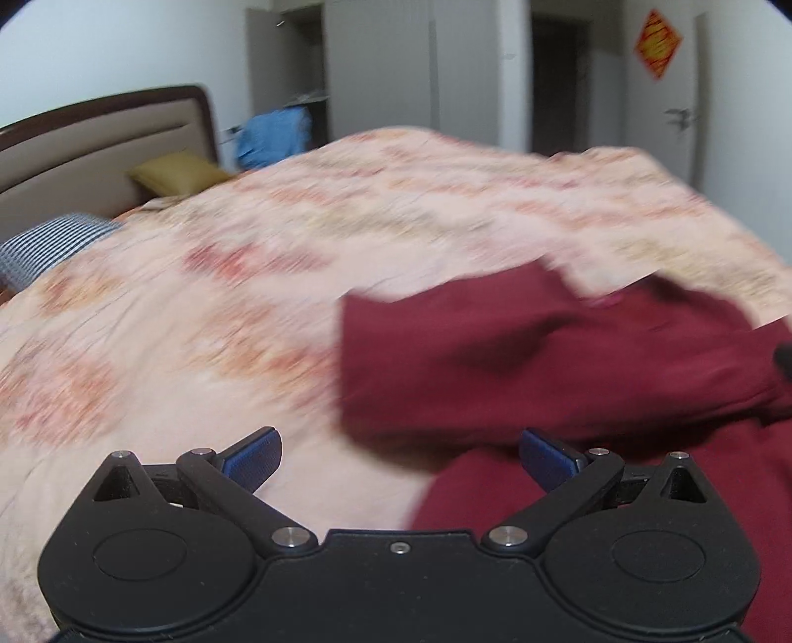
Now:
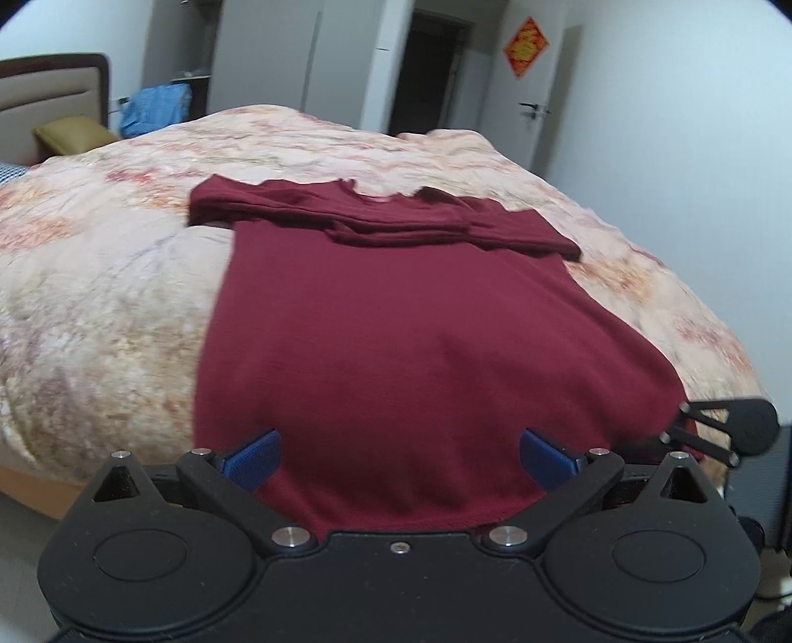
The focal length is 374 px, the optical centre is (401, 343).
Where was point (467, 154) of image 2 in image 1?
[645, 187]
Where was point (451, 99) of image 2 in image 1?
[587, 107]
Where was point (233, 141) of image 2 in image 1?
[364, 181]
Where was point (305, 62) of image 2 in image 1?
[428, 76]
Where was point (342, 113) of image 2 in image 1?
[479, 130]
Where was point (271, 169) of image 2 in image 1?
[424, 244]
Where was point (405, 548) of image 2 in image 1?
on the gripper
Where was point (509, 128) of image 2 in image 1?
[658, 139]
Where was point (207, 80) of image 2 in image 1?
[324, 103]
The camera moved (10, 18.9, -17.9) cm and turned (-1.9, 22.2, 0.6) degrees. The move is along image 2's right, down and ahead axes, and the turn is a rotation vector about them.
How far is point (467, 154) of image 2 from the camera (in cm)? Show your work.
In image 1: (645, 187)
Lens distortion: too large to triangulate
Estimated depth ≈ 117.9 cm
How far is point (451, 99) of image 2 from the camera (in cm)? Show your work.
In image 1: (587, 107)
Lens distortion: too large to triangulate
Estimated depth ≈ 372.4 cm
